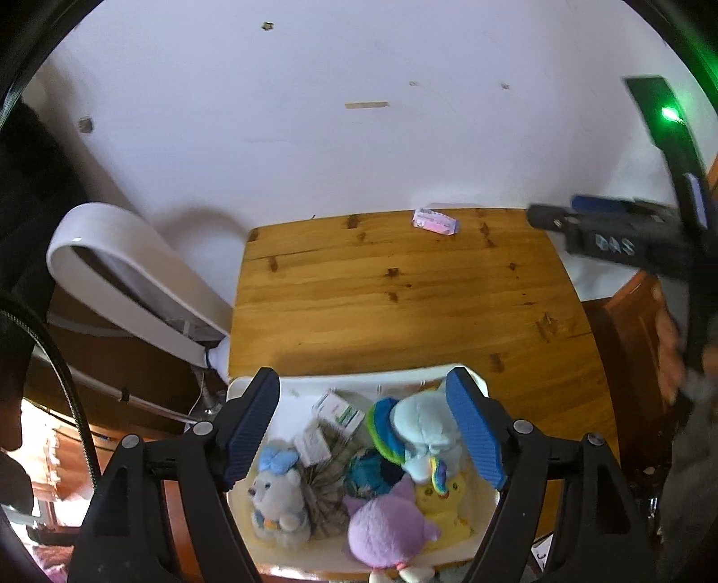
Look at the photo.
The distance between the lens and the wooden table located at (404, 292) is 17 inches.
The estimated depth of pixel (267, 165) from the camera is 17 inches.
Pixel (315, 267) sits 18 inches from the camera.
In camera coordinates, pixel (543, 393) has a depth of 13 inches.
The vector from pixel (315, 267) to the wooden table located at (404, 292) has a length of 6 inches.
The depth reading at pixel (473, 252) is 18 inches.
